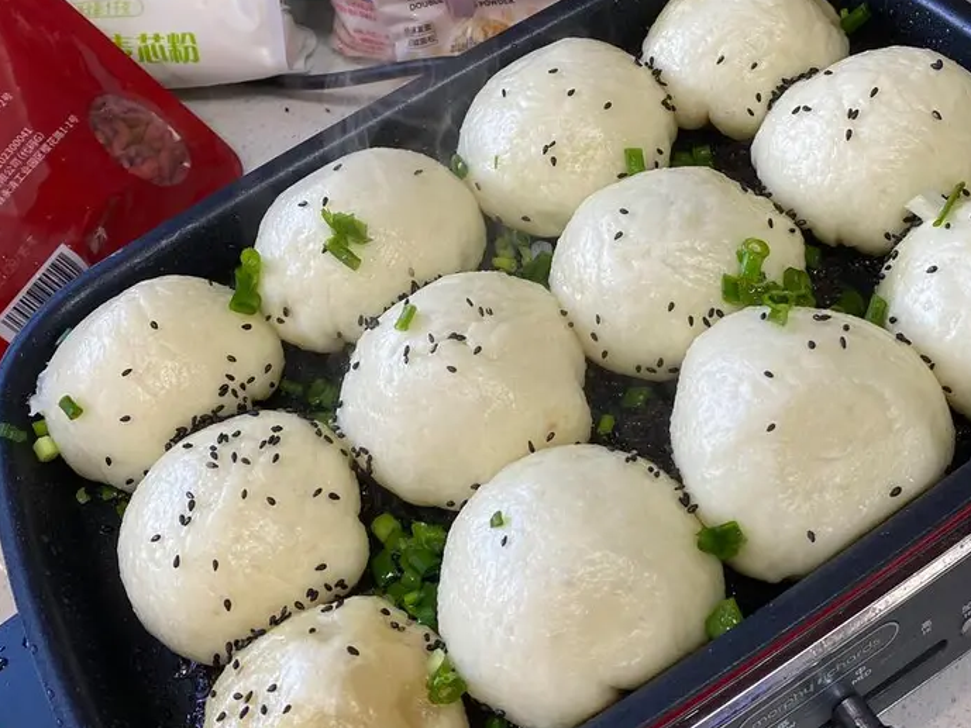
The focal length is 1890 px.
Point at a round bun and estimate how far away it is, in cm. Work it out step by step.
Location: (572, 586)
Edges: (471, 693), (671, 482)
Size in the image = √((671 − 471)² + (693 − 482)²) = 291 px
Actual size ≈ 8.0 cm
Depth = focal length × actual size ÷ size in the image = 1890 × 8.0 ÷ 291 = 52.0 cm
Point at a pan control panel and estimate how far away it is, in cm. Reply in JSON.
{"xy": [801, 706], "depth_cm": 50.9}
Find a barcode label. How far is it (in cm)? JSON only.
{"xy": [38, 292], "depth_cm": 68.9}
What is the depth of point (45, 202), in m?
0.687
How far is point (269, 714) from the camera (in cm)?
51.8
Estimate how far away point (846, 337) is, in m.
0.537
